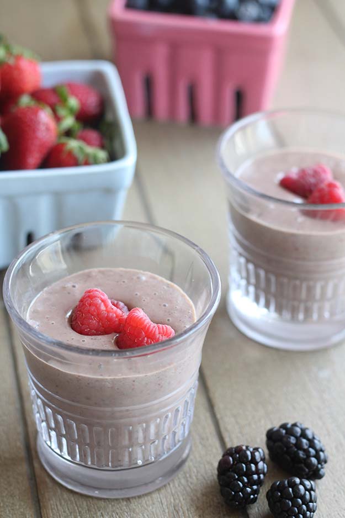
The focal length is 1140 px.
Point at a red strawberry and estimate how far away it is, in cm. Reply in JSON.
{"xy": [74, 154], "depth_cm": 56.2}
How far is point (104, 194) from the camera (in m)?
0.56
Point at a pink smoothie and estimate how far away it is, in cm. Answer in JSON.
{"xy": [109, 382], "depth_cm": 42.6}
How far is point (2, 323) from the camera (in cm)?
54.3
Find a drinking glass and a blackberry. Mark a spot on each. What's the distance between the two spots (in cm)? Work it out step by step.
Drinking glass: at (116, 380), depth: about 42.5 cm
Blackberry: at (241, 475), depth: about 45.6 cm
Gap across the image: about 6.4 cm
Depth gap = 45.6 - 42.5 = 3.1 cm
Total distance = sqrt(gap across the image^2 + depth gap^2) = sqrt(6.4^2 + 3.1^2) = 7.1 cm
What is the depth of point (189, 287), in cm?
47.1
